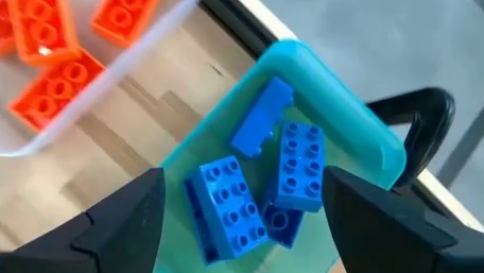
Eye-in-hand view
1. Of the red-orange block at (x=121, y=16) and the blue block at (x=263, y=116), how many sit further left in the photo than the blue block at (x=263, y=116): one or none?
one
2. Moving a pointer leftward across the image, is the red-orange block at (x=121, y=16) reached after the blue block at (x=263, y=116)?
yes
